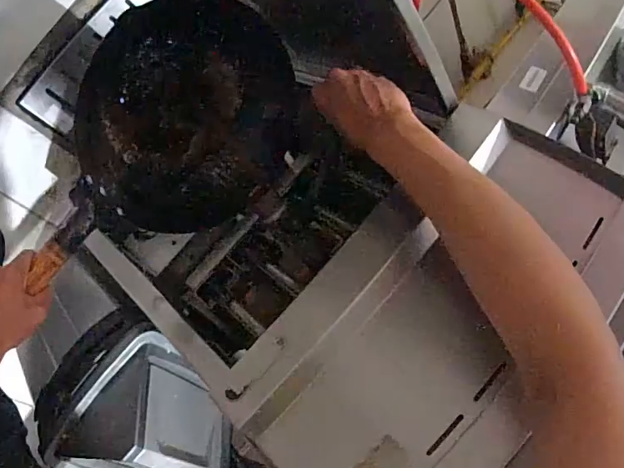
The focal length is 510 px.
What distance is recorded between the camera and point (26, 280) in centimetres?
46.9

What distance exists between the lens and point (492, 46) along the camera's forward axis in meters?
1.66

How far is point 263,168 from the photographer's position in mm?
728

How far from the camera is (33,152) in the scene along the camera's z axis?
2.852 feet

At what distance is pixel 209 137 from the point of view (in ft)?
2.24

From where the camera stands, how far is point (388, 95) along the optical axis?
46.4 cm

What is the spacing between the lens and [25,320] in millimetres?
459

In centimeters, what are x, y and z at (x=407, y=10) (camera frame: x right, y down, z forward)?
(10.0, -20.5, 43.2)

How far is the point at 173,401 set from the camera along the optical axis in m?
0.68

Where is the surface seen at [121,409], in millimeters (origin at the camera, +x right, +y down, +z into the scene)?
(-256, 237, 632)

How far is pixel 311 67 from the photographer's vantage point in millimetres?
691

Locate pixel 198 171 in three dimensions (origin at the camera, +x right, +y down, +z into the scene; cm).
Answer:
(-15.4, -8.9, 70.8)
